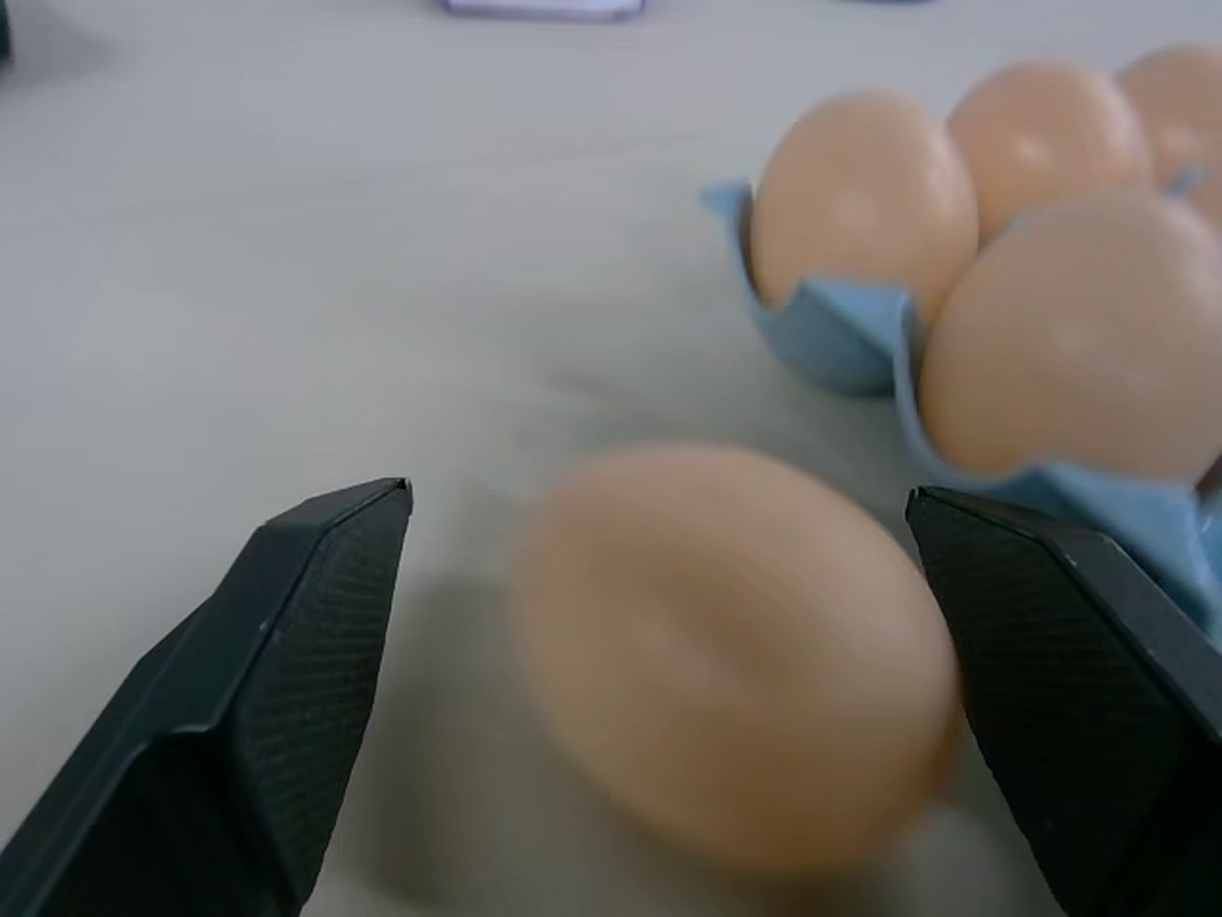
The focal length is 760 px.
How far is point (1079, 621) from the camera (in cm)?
6.7
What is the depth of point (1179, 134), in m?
0.138
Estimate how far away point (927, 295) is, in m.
0.123
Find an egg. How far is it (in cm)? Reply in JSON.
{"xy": [736, 652], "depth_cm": 6.9}
